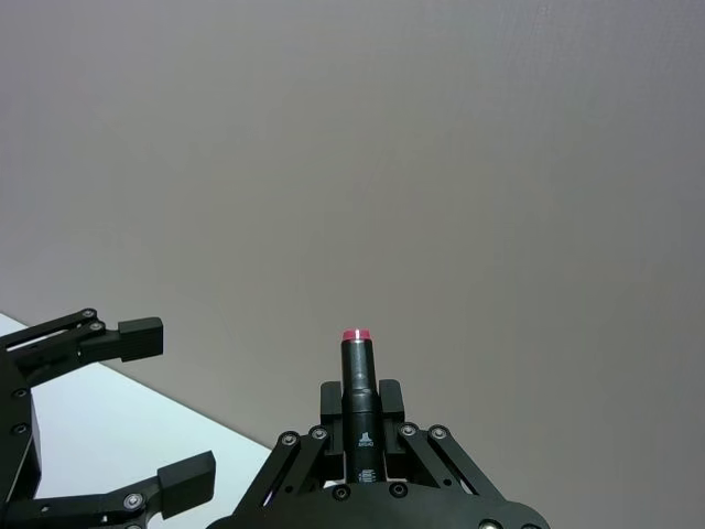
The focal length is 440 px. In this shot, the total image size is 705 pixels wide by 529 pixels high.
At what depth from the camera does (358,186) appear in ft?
1.016

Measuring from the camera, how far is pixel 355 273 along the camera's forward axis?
325 millimetres

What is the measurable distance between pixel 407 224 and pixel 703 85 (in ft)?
0.567

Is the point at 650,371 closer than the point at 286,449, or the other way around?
the point at 286,449

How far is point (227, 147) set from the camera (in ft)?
1.159

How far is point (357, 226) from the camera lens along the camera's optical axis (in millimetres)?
317

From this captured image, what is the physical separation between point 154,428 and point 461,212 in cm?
33.3

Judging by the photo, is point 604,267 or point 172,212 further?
point 172,212

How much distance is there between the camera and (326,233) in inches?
12.95

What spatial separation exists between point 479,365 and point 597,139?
15.8cm

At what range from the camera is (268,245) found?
0.355 meters

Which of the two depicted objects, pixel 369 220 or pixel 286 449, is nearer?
pixel 286 449

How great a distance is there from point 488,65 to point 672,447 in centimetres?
25.3

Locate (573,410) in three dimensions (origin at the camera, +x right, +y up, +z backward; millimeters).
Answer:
(144, -93, -276)

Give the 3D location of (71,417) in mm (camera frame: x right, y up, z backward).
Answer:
(-255, -140, -394)

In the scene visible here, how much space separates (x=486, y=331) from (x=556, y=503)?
5.06 inches

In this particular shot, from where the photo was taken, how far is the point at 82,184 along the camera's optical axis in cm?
45.1

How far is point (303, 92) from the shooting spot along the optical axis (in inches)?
12.34

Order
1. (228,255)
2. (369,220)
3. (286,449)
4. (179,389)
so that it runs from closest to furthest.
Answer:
(286,449) < (369,220) < (228,255) < (179,389)

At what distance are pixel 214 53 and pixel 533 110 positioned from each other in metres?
0.246

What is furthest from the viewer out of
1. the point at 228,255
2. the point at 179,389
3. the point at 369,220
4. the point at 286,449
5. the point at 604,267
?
the point at 179,389

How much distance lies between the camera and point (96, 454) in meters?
0.362

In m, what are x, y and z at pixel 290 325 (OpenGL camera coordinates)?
(-0.049, -0.051, -0.361)
